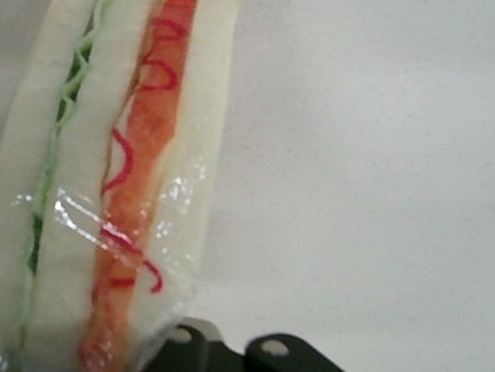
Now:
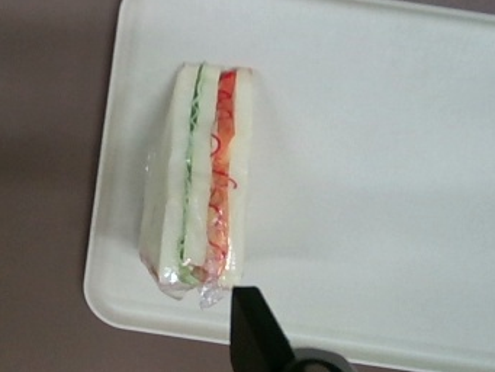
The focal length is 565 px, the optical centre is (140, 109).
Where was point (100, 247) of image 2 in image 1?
out of view
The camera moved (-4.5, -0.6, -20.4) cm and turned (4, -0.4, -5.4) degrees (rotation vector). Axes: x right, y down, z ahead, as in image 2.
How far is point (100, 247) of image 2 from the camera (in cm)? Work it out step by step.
In image 1: out of view, so can't triangulate
Depth ≈ 42.0 cm
